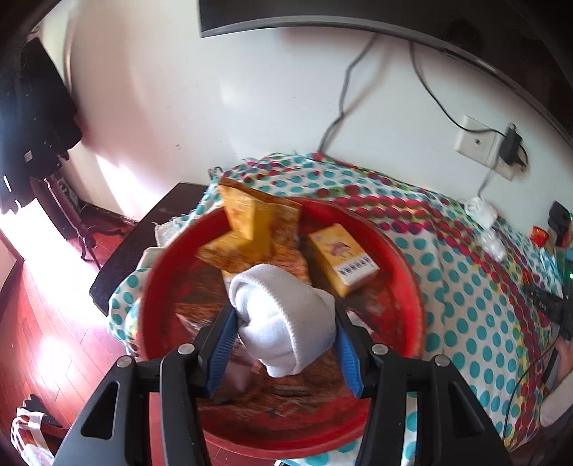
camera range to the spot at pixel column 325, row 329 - 0.09 m
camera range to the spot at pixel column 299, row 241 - 0.32 m
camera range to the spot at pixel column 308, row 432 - 0.16 m
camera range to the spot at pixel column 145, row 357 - 0.17 m
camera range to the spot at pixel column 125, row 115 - 0.54 m
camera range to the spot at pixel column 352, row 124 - 0.39 m
